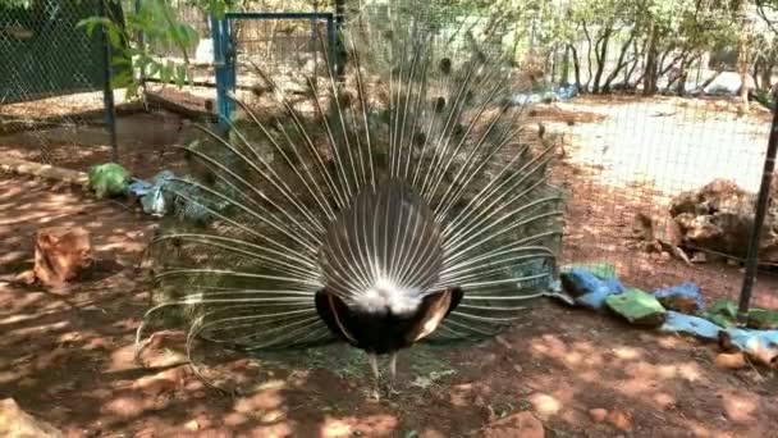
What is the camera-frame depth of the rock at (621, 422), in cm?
358.4
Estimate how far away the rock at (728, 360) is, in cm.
419.1
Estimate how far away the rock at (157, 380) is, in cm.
368.0
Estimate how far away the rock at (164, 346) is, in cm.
403.5
